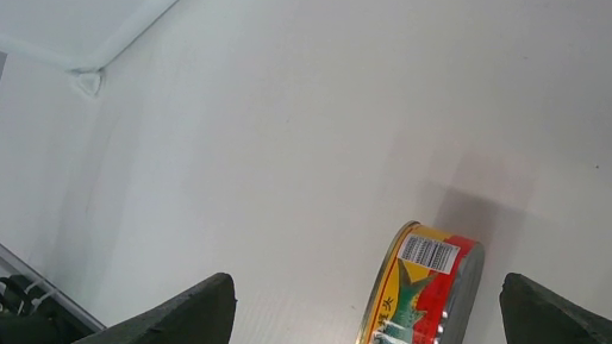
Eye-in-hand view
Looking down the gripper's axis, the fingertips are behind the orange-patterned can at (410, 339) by 0.03 m.
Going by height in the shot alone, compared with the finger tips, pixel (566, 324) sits lower.
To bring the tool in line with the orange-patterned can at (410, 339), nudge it right.
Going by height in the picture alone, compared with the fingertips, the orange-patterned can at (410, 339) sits lower.
